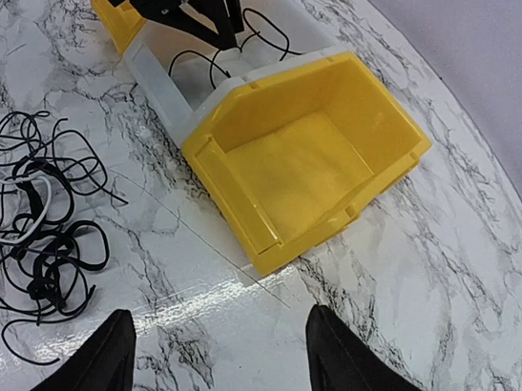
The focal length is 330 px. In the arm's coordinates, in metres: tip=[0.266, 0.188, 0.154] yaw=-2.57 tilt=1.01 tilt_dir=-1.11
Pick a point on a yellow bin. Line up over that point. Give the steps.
Yellow bin: at (306, 142)
Spot straight below the gripper: (186, 334)
Offset right in the image ~ 0.113 m
Offset up in the image ~ 0.174 m
Image right, in the arm's axes = (cos(yaw), sin(yaw)) = (cos(-2.57), sin(-2.57)) = (-0.841, -0.541)
Image up, in the arm's axes = (-sin(yaw), cos(yaw)) = (0.541, -0.841)
Move = offset right * image right + offset up * image up = 0.113 * (-0.841, -0.541) + 0.174 * (0.541, -0.841) = (-0.001, -0.207) m
Target = tip + move = (0.266, 0.188) + (-0.001, -0.207) = (0.265, -0.019) m
Distance to move = sqrt((-0.001)**2 + (-0.207)**2) = 0.207 m
Lined up to begin with (within 0.02 m)? 0.207 >= 0.02, so no
